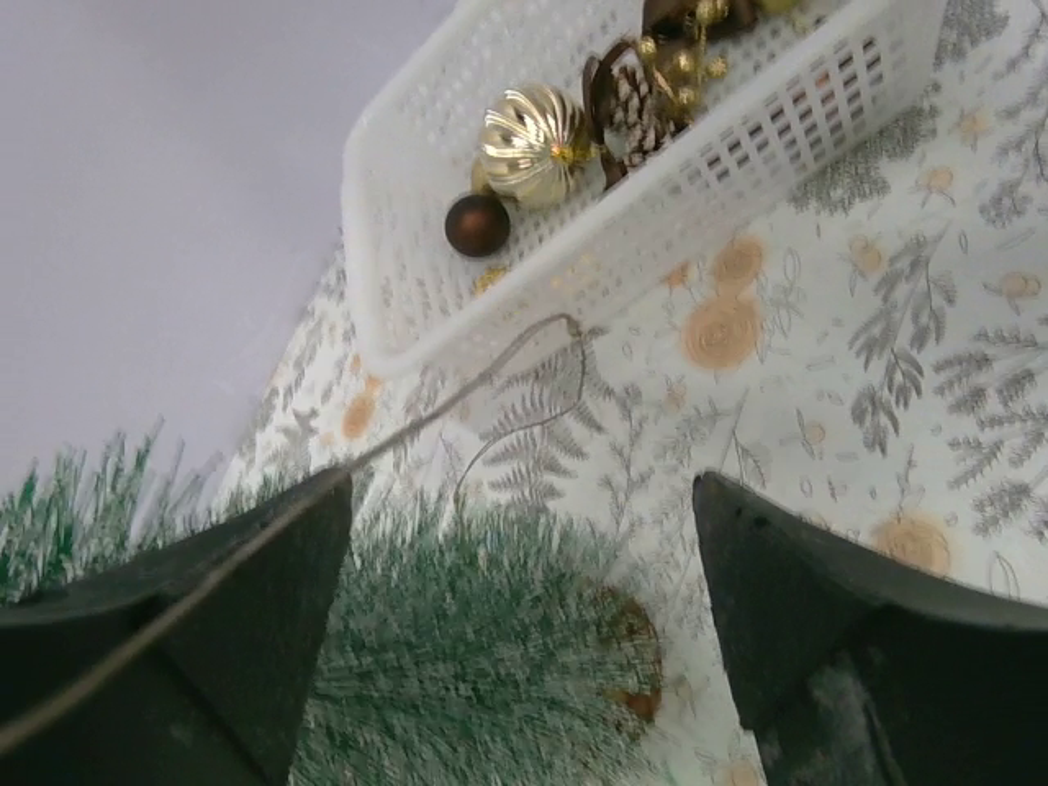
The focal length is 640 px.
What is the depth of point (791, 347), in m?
0.32
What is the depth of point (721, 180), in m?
0.30
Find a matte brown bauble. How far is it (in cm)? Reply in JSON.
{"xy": [478, 220], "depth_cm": 44.7}
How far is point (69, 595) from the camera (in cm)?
7.3
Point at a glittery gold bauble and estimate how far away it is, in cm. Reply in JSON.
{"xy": [536, 140], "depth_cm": 39.9}
